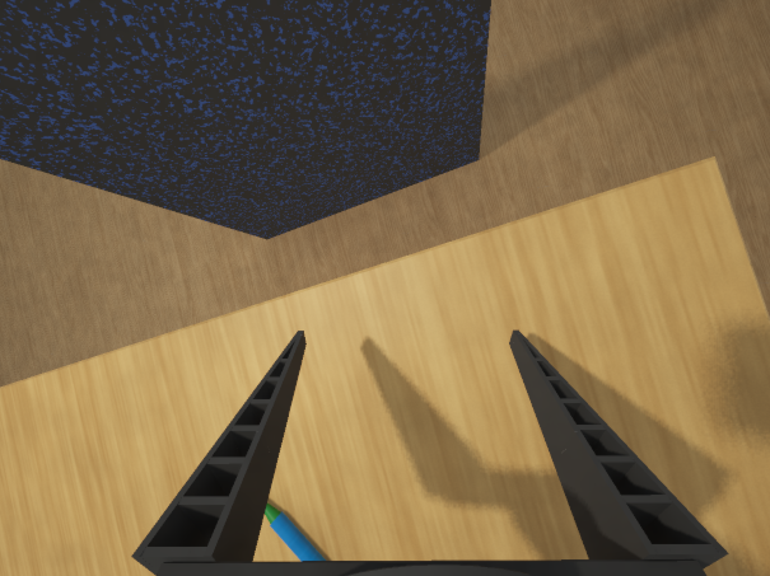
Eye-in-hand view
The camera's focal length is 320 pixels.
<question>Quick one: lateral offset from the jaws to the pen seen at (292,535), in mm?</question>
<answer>Something like 70 mm left.</answer>
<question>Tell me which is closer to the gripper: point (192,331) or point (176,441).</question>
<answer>The closer one is point (192,331).</answer>
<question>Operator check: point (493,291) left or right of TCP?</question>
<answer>right</answer>
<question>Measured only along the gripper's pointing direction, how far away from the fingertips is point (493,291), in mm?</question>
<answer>Something like 27 mm.</answer>
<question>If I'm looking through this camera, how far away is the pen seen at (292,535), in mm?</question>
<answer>199 mm or so.</answer>
